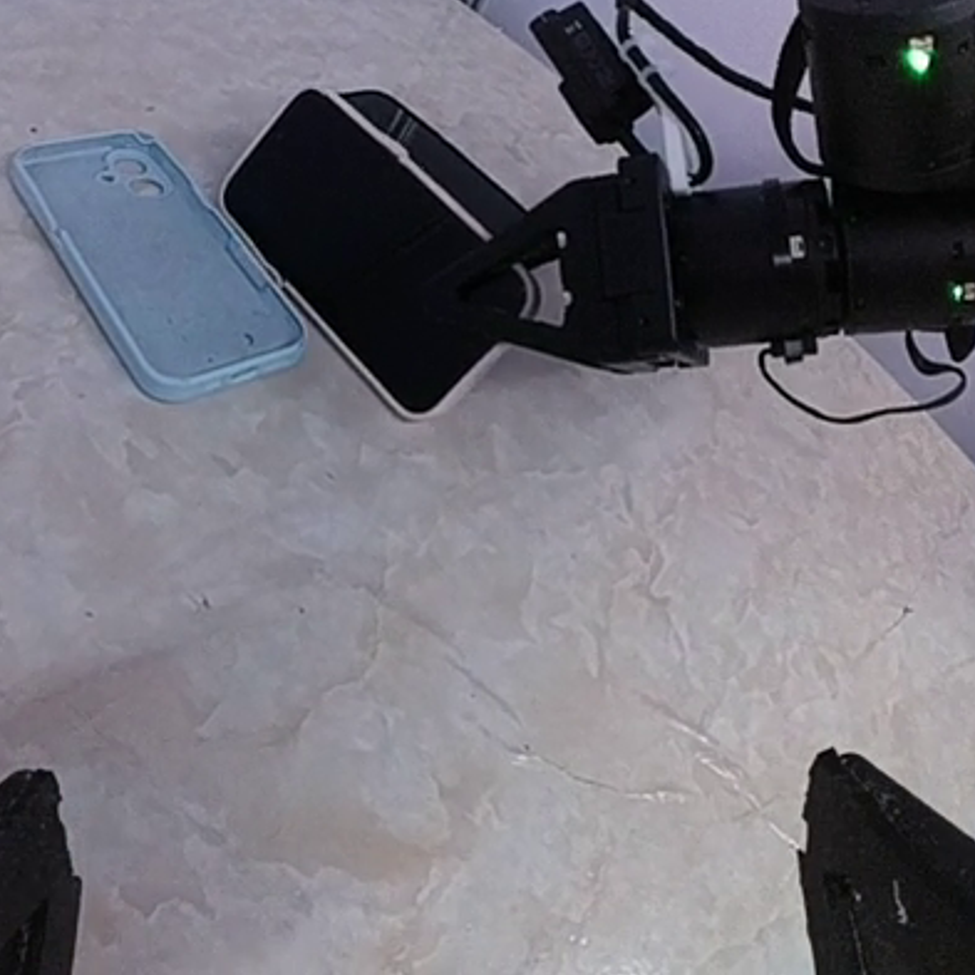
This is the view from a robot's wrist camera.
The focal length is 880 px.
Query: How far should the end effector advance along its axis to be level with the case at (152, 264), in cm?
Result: The case at (152, 264): 27.2cm.
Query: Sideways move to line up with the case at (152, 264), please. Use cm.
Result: Maybe 11.1cm left.
